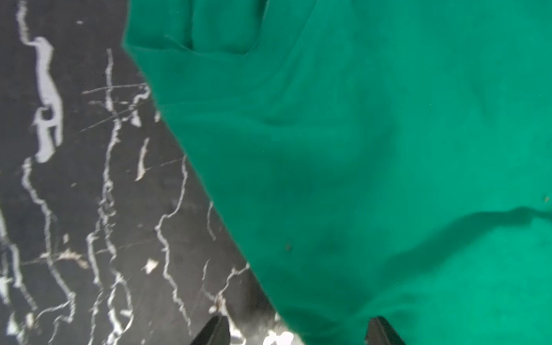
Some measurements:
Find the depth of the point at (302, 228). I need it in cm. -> About 11.2 cm.
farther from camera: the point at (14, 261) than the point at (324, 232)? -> Yep.
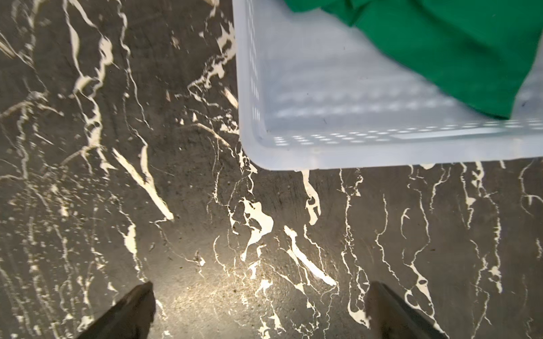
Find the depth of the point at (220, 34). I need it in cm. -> About 18.7 cm.
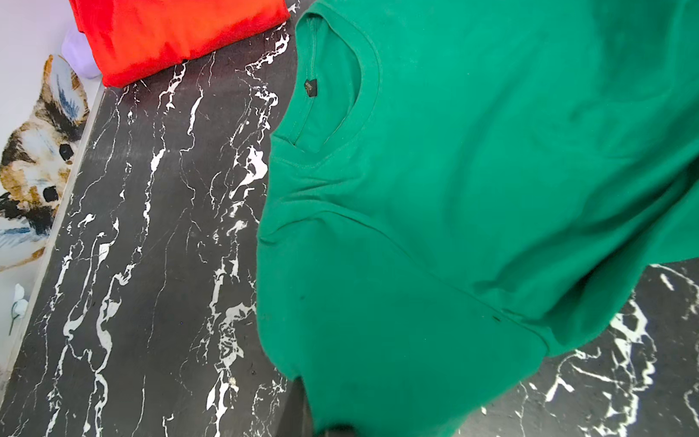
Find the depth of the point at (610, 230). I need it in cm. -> About 21.8 cm.
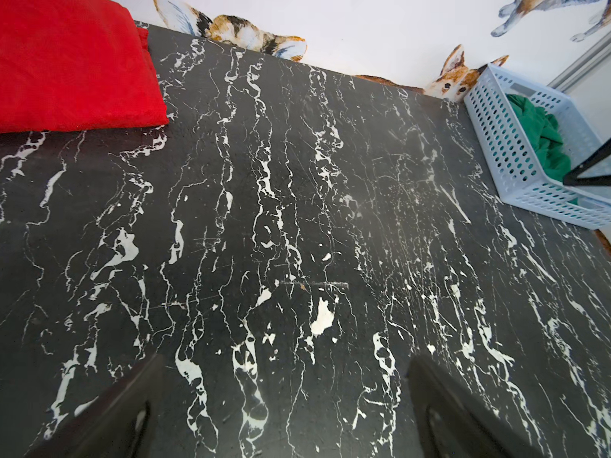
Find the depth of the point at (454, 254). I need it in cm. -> About 42.2 cm.
